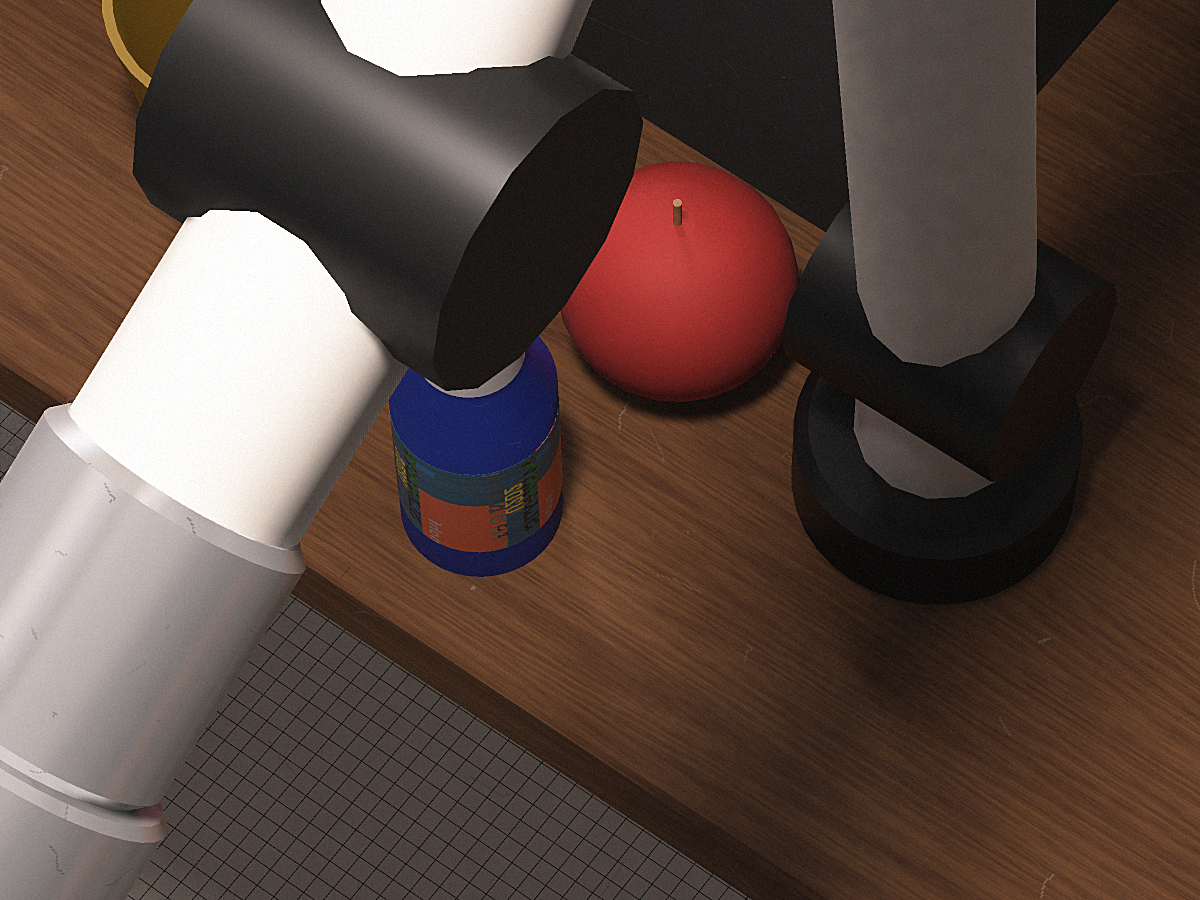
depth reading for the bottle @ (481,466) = 4 ft
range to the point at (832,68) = 4 ft
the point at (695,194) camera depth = 4 ft
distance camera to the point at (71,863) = 3 ft
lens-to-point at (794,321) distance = 4 ft
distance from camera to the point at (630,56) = 4 ft
